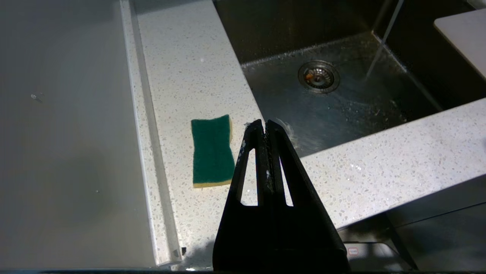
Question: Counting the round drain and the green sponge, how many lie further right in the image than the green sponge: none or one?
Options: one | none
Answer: one

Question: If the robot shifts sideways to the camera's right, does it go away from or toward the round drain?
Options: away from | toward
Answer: toward

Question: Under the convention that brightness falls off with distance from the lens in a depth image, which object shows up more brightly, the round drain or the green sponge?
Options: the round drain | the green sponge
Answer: the green sponge

